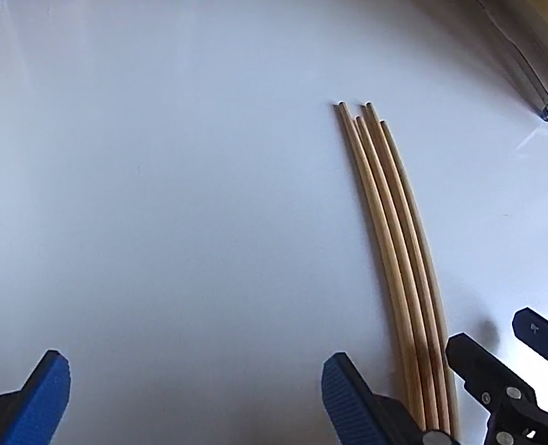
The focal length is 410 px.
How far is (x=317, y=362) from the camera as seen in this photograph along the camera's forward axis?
170mm

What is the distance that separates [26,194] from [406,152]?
21.7 centimetres

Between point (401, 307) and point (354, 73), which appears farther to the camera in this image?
point (354, 73)

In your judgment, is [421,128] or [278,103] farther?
[421,128]

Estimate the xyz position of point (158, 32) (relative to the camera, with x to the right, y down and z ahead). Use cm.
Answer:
(-7.1, -12.6, 24.1)

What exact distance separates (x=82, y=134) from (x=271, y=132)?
102mm

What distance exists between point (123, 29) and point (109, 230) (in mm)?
149

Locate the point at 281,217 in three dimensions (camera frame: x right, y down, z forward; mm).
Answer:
(3, -2, 198)

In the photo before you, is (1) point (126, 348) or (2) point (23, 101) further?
(2) point (23, 101)

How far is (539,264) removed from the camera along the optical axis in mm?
241

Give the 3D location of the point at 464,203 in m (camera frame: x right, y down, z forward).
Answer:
(0.122, -0.013, 0.241)

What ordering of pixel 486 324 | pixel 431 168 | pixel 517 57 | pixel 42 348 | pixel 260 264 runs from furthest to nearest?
1. pixel 517 57
2. pixel 431 168
3. pixel 486 324
4. pixel 260 264
5. pixel 42 348

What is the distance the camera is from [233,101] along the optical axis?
0.23 m

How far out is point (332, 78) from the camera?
258 mm

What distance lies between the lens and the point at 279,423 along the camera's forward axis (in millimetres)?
154

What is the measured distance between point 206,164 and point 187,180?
0.01m

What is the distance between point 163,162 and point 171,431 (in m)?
0.13

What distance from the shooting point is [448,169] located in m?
0.25

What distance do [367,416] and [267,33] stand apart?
9.92 inches

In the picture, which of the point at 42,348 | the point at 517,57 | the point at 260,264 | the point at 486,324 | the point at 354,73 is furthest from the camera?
the point at 517,57

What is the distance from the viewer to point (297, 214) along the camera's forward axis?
202 millimetres

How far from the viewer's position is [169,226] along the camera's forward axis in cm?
18.1

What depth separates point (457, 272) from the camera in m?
0.21
